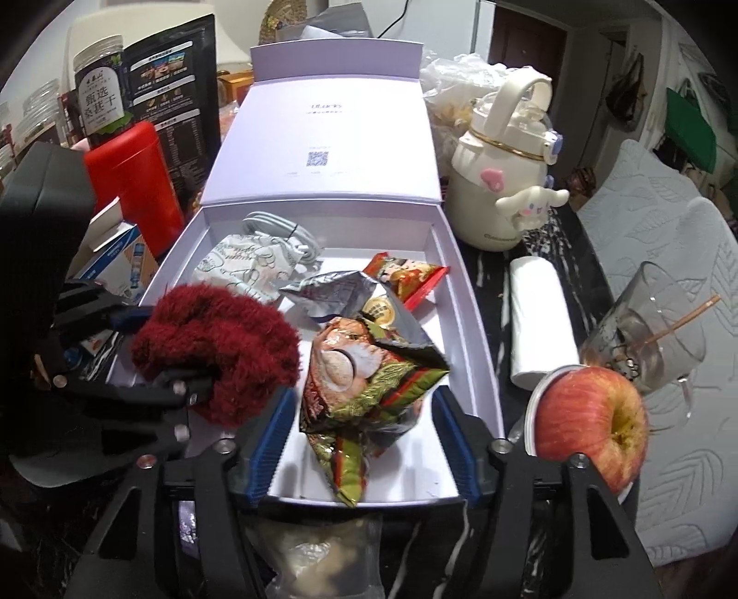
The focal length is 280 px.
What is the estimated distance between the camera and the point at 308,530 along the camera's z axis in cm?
11.6

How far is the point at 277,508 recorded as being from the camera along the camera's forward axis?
0.436 ft

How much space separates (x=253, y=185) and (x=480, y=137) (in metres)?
0.208

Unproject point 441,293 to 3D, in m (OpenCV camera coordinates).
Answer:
(0.061, -0.016, 0.217)

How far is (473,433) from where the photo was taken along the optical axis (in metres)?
0.084

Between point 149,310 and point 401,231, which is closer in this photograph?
point 149,310

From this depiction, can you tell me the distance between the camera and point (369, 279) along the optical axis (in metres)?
0.175

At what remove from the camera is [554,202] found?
8.24 inches

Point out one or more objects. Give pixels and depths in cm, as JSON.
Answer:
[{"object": "cream cartoon bottle", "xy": [502, 184], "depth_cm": 20.3}, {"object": "apple", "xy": [590, 423], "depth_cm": 9.3}, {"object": "brown-and-green snack bag", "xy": [369, 382], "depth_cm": 9.2}, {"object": "white roll", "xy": [539, 317], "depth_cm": 19.4}, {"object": "box", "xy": [479, 368], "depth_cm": 14.6}, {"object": "scrunchie", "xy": [216, 349], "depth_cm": 12.7}]

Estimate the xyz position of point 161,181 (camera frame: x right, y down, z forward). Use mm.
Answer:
(-218, -144, 224)

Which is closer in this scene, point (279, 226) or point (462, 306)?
point (462, 306)

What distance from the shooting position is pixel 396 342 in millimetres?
97

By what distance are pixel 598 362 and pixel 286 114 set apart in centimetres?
37.9

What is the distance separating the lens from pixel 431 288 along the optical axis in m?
0.200

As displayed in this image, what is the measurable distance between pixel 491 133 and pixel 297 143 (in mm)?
181

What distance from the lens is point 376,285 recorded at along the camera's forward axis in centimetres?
17.2

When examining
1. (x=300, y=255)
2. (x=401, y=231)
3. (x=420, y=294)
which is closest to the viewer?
(x=420, y=294)

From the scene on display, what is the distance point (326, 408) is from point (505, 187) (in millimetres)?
223
